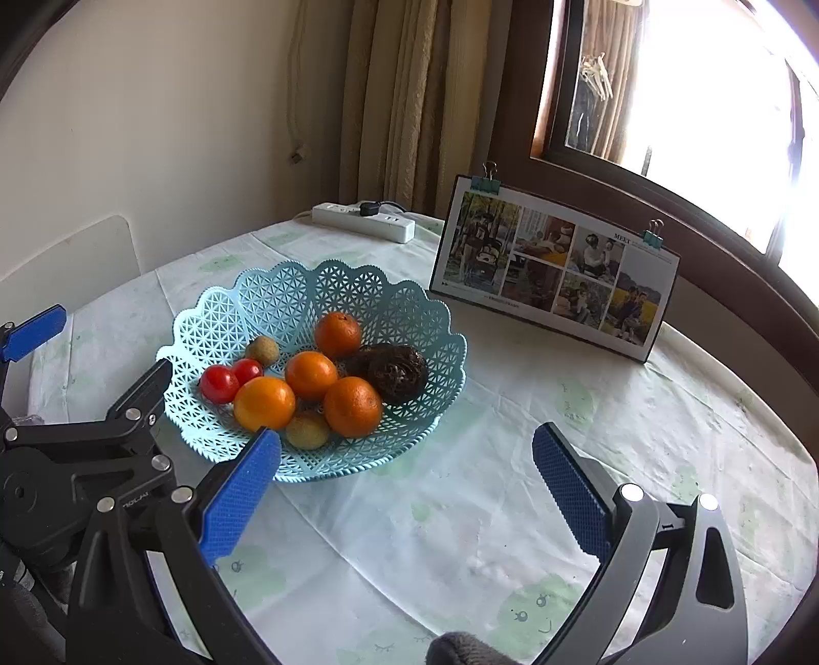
1. A robot ignoring depth compares the image sizes of the dark wrinkled fruit near <399, 372> and the white power strip. Would it overestimate or underestimate the true size of the white power strip relative to the dark wrinkled fruit near <399, 372>?
Underestimate
2. In the OpenGL convention, where the camera looks down the negative z axis, which object has the more negative z value, the white power strip or the dark wrinkled fruit near <399, 372>?
The white power strip
3. Sorting detections by x descending, would the blue basket near <282, 301> come after or before an object sitting exactly at the image centre?
After
